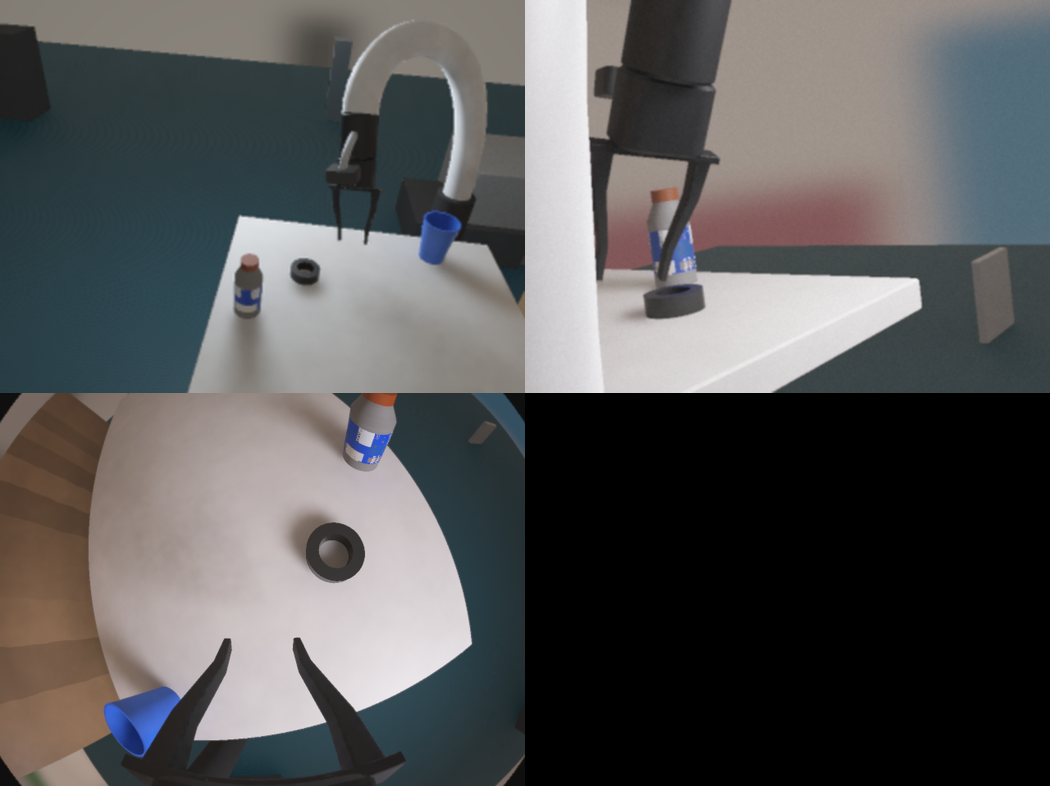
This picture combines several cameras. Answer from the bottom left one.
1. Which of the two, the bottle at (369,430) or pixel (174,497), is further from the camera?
pixel (174,497)
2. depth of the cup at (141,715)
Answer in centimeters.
13.6 cm
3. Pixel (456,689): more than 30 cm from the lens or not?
yes
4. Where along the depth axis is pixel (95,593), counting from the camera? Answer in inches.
10.1 in
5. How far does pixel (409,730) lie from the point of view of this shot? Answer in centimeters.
75.6 cm
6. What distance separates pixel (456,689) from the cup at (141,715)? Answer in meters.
1.629 m
